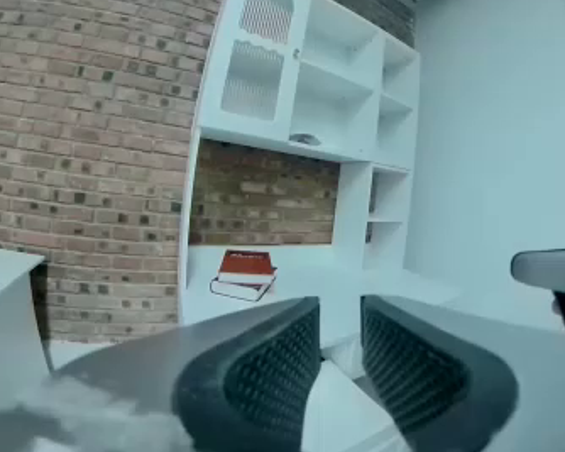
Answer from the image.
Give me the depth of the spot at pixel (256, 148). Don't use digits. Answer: One thousand ninety-eight millimetres.
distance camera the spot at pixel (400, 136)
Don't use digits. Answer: One thousand one hundred twenty-eight millimetres.
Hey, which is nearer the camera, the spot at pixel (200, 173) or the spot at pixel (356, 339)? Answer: The spot at pixel (356, 339).
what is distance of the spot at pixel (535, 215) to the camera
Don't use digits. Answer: Seven hundred ninety-one millimetres.
